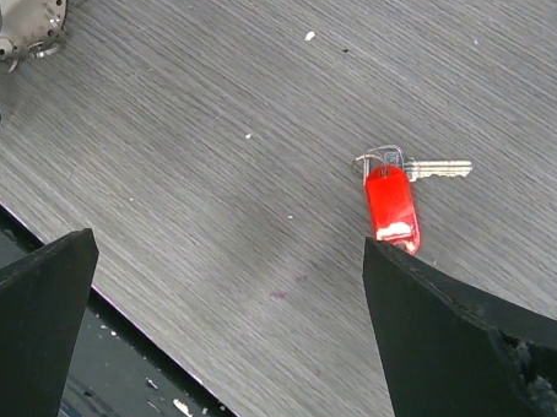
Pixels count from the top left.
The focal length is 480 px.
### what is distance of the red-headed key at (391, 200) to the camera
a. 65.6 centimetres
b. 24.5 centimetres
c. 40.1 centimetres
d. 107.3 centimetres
b. 24.5 centimetres

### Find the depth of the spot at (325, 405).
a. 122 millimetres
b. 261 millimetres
b. 261 millimetres

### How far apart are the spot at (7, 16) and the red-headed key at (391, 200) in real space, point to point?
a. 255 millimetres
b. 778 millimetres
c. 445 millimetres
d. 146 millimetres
a. 255 millimetres

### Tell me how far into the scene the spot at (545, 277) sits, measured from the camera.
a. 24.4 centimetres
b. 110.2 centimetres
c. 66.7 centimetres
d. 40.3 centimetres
a. 24.4 centimetres

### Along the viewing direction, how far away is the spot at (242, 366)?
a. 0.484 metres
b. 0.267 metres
b. 0.267 metres

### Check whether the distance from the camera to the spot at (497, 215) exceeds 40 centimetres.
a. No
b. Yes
a. No

